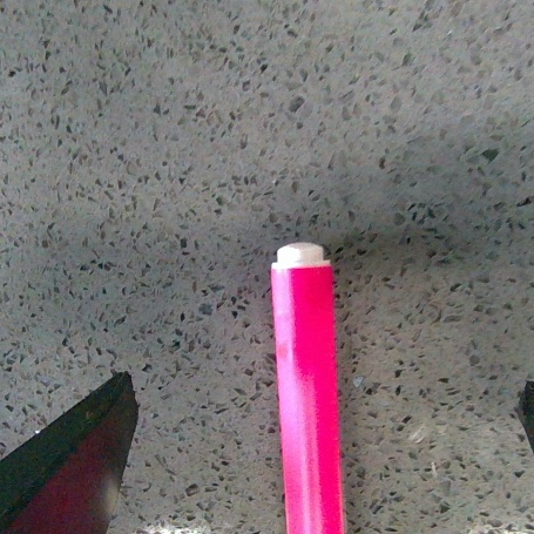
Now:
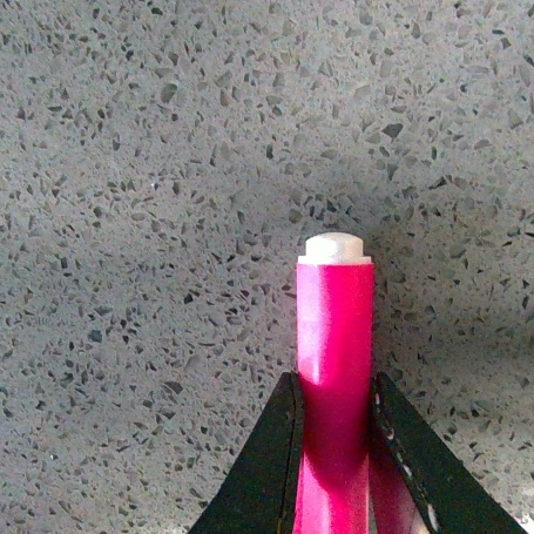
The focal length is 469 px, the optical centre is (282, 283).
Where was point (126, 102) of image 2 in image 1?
[256, 108]
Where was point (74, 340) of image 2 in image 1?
[185, 312]
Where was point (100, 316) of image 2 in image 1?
[212, 292]
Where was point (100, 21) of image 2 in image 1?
[239, 36]
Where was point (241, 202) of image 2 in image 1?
[352, 203]
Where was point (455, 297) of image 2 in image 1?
[530, 298]
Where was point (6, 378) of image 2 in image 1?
[116, 341]
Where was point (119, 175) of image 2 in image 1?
[243, 170]
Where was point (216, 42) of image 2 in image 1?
[343, 65]
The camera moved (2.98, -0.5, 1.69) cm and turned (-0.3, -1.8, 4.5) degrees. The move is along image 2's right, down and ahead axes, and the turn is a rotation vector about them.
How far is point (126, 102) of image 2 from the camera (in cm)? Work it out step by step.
In image 1: (256, 108)
Lens distortion: small
Without the rotation = (256, 108) rotated by (0.3, 1.8, -4.5) degrees = (257, 108)
Disparity in x = 257 - 126 = 131 px
Pixels from centre = 257 - 282 = -25 px
Depth = (focal length · move right - pixels from centre · move ahead) / disparity = (469 · 2.98 - (-25) · 1.69) / 131 = (1397.62 - (-42.25)) / 131 = 1439.87 / 131 = 11.0 cm
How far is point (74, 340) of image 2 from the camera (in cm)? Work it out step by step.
In image 1: (185, 312)
Lens distortion: small
Without the rotation = (185, 312) rotated by (0.3, 1.8, -4.5) degrees = (203, 316)
Disparity in x = 203 - 74 = 129 px
Pixels from centre = 203 - 282 = -79 px
Depth = (focal length · move right - pixels from centre · move ahead) / disparity = (469 · 2.98 - (-79) · 1.69) / 129 = (1397.62 - (-133.51)) / 129 = 1531.13 / 129 = 11.9 cm
